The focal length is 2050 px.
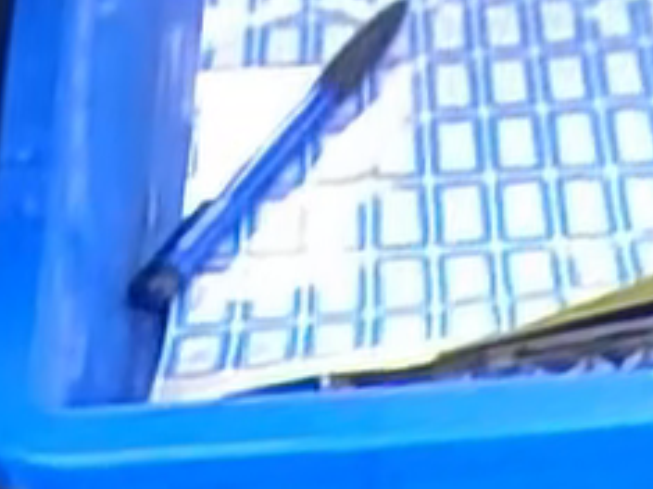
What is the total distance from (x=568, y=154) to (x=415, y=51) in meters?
0.06

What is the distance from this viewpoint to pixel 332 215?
0.51 metres

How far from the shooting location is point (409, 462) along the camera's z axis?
14.19 inches

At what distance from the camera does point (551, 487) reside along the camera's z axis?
0.37 meters

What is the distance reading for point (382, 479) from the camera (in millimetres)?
363

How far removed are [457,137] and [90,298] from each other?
108mm

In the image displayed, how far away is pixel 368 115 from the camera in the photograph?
53.8cm

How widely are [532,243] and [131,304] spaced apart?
3.81 inches

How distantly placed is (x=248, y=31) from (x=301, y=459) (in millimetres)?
247

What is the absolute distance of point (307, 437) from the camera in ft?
1.17

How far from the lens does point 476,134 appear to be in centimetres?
53.2

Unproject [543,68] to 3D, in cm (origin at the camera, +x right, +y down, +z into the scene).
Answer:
(5.9, -4.8, 55.5)

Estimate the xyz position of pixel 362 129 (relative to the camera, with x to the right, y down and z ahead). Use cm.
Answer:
(1.0, -3.0, 53.7)

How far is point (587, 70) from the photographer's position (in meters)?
0.55

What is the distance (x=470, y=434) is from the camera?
35.6cm

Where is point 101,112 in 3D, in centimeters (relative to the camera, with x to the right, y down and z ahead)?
(-6.1, -3.6, 57.0)
